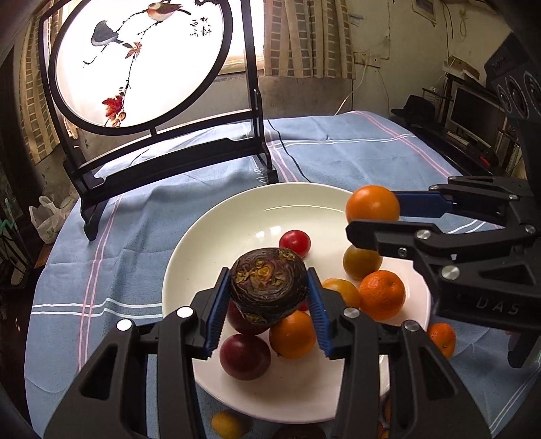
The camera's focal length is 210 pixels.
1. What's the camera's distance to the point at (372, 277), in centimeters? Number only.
15.6
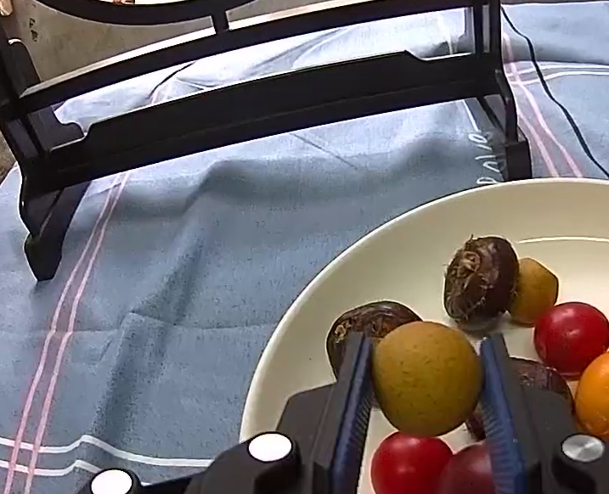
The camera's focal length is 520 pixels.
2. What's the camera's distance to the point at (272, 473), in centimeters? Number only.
7.6
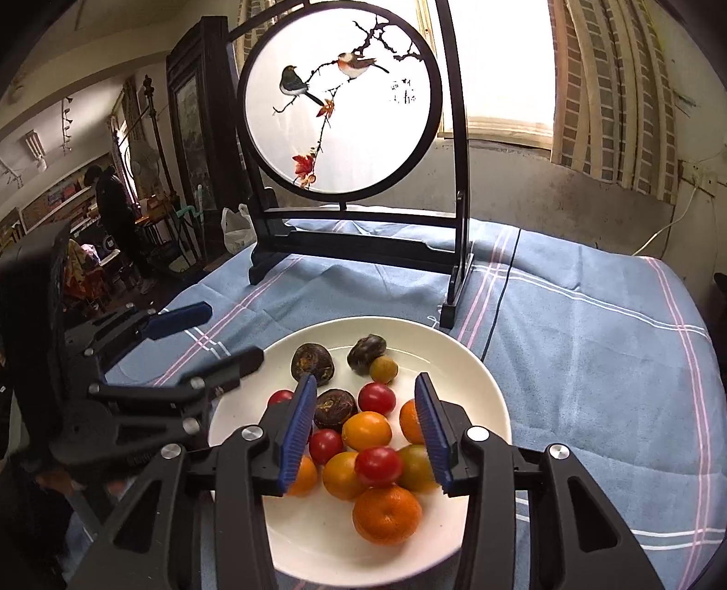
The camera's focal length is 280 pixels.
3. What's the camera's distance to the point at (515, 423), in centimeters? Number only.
20.9
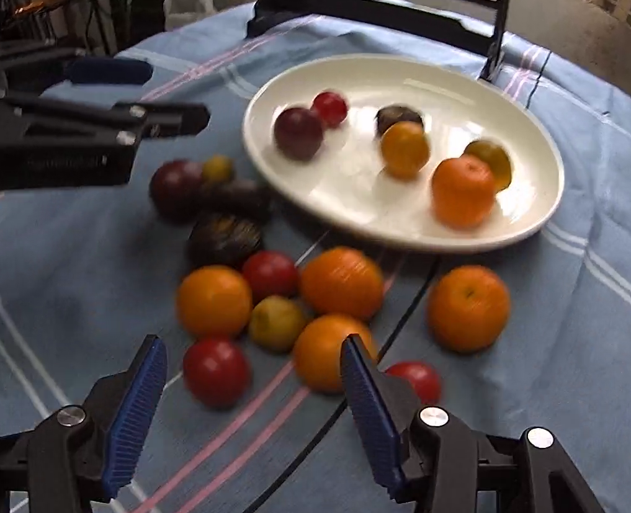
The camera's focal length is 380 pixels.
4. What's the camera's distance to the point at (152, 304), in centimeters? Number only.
20.3
